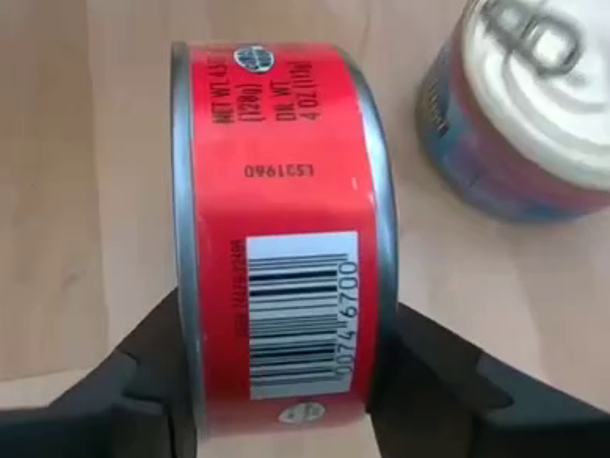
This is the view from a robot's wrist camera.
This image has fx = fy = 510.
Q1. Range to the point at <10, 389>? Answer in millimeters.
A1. ~140 mm

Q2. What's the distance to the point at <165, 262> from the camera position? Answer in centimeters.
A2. ~16.1 cm

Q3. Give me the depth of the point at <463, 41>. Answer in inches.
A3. ~6.3 in

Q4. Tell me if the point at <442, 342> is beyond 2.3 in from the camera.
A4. yes

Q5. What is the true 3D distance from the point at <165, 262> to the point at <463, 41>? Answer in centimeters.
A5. ~11.5 cm

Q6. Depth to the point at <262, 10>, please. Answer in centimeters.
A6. ~19.8 cm

